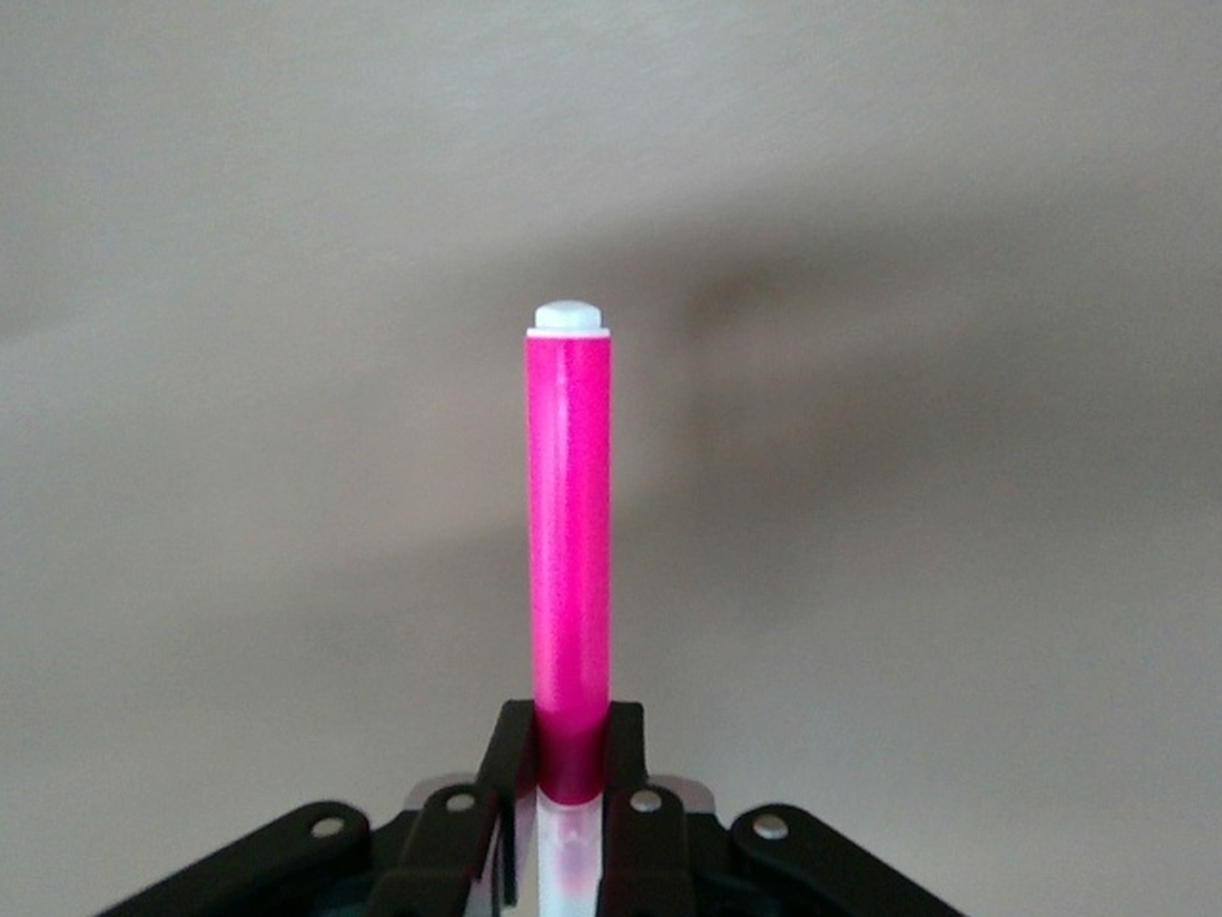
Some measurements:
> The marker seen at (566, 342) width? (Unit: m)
~0.014 metres
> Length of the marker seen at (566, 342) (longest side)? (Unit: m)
~0.096 metres
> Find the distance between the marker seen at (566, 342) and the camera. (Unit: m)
~0.128 metres
